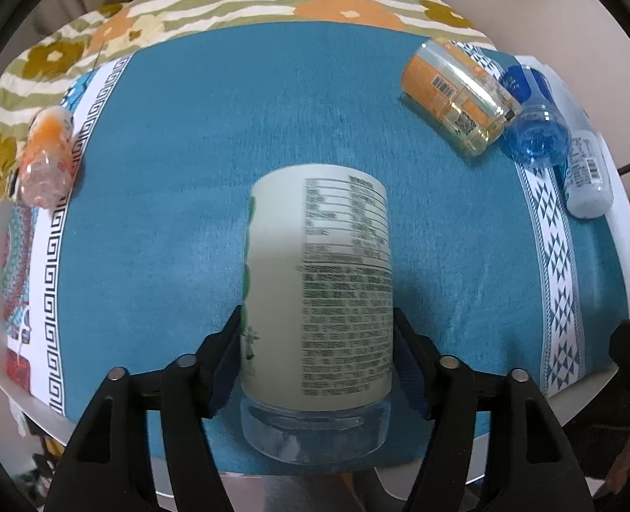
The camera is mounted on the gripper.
- distance camera to the point at 105,296: 13.2 cm
- lens-to-cloth near 174,240 distance: 14.2 cm
- camera depth of the point at 167,337: 13.1 cm
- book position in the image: book not found
